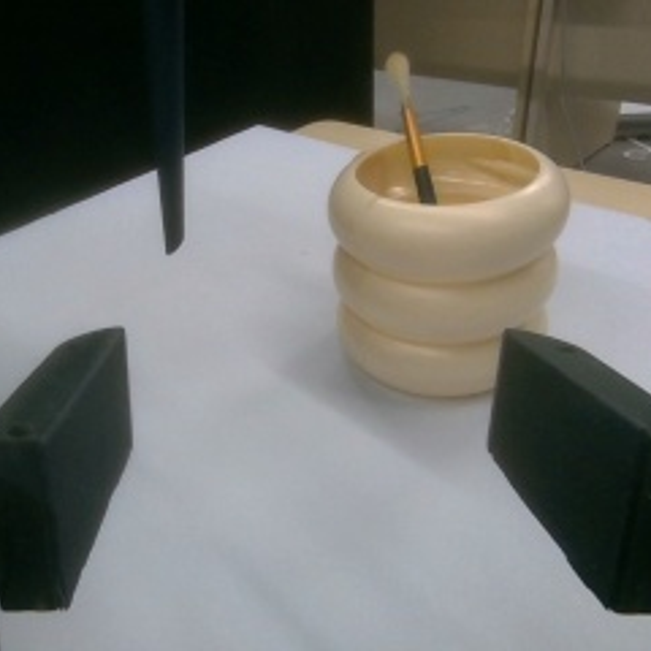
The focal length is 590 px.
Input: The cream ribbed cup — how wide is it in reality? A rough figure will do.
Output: 94 mm
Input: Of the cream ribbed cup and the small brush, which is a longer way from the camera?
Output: The small brush
